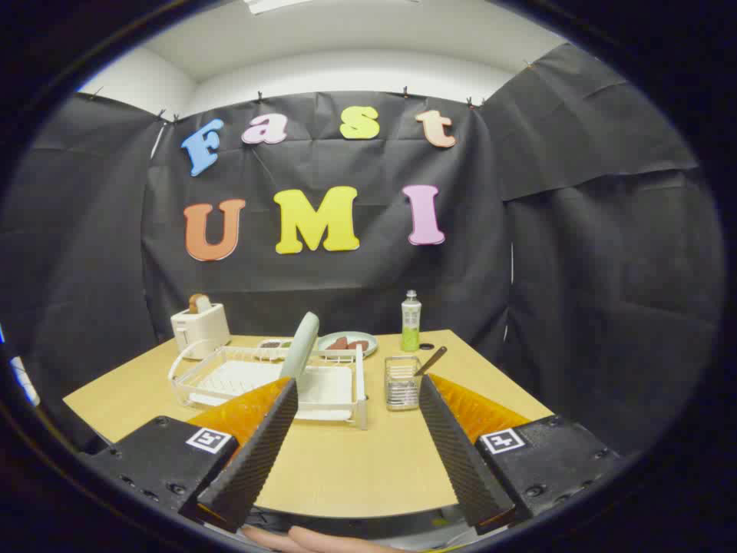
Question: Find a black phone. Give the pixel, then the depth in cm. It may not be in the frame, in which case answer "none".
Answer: none

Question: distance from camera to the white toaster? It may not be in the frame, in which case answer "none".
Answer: around 60.2 cm

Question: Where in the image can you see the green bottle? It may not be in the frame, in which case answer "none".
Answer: <410, 320>

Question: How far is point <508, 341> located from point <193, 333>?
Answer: around 132.8 cm

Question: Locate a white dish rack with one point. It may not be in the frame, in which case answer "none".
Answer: <226, 378>

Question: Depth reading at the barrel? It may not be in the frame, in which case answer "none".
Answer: none

